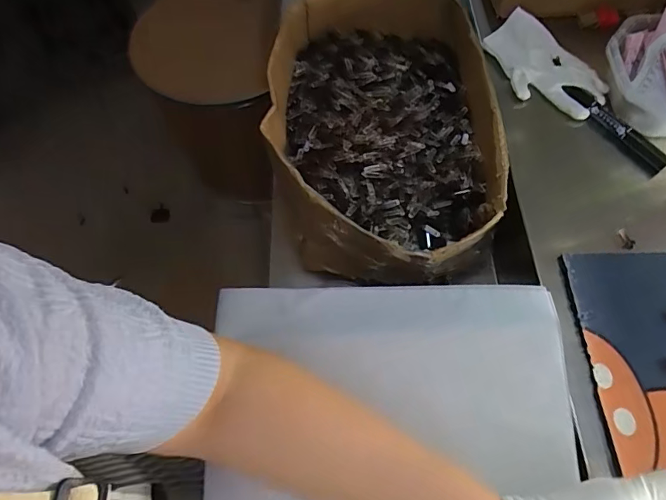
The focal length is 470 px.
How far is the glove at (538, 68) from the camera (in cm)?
61.2
